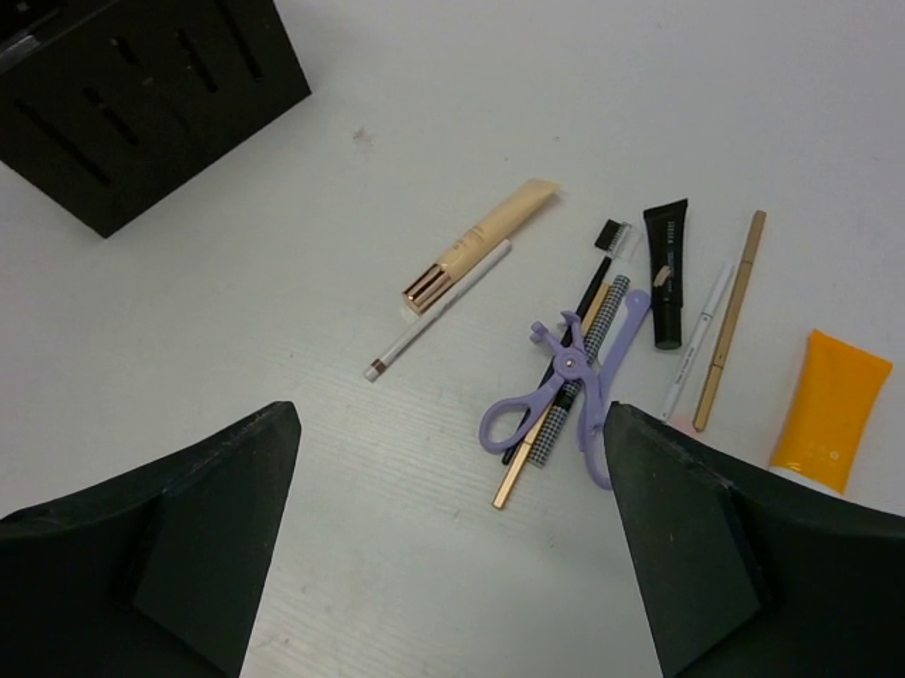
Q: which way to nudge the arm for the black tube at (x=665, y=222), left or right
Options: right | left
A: right
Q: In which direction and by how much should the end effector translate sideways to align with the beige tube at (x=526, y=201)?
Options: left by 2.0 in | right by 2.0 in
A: right by 2.0 in
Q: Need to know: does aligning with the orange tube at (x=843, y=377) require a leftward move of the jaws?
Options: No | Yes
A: No
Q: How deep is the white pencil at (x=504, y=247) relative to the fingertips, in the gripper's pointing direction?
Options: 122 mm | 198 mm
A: 198 mm
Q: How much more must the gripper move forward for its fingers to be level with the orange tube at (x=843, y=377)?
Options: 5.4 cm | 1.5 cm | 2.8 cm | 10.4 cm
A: 10.4 cm
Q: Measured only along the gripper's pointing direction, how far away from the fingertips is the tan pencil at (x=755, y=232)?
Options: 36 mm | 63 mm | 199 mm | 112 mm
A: 199 mm
